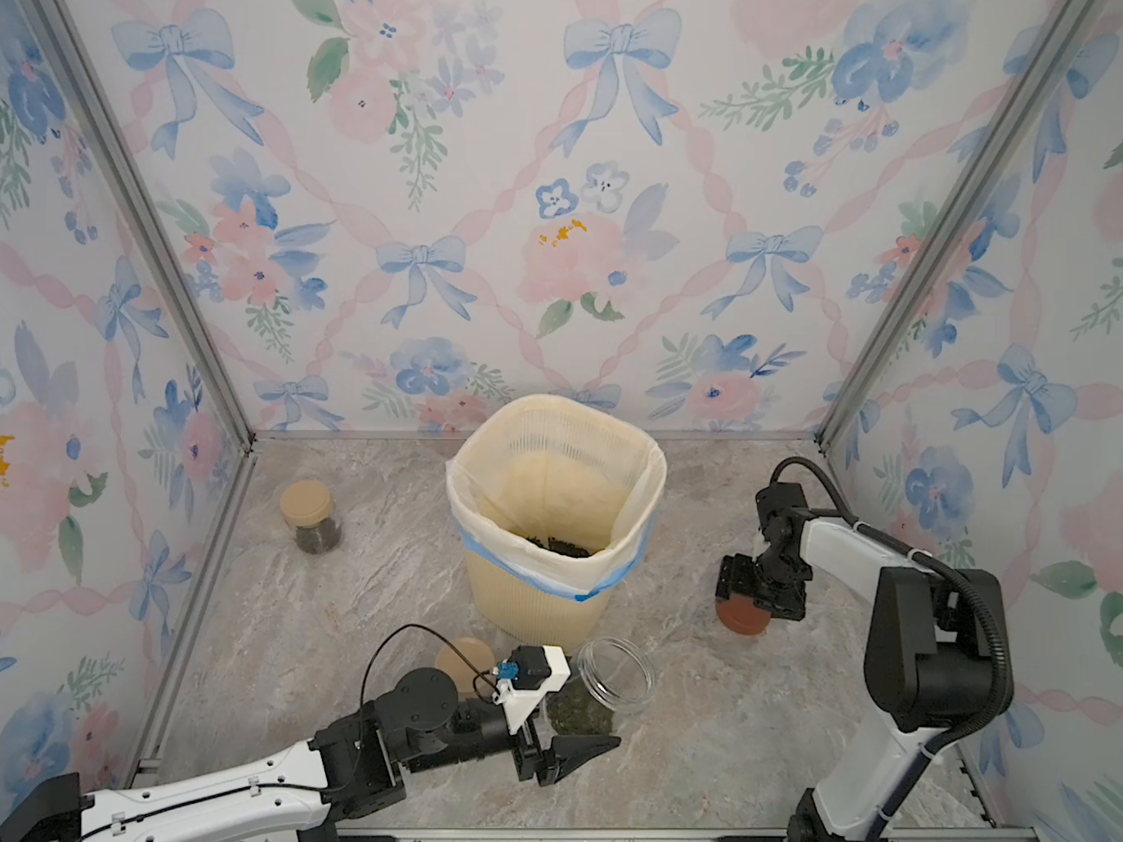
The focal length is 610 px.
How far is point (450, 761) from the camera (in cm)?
58.4
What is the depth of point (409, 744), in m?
0.540
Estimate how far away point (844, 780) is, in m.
0.627
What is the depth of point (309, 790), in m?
0.523
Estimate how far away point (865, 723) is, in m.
0.592
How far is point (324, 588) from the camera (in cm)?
101.7
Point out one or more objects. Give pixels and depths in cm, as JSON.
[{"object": "translucent bin liner blue band", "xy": [557, 503], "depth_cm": 99.7}]
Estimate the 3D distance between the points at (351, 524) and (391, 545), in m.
0.091
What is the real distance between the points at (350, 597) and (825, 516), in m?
0.707
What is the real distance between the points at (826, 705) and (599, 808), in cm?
37.4
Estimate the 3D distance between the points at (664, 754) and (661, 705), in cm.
7.0
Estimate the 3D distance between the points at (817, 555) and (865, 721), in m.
0.190
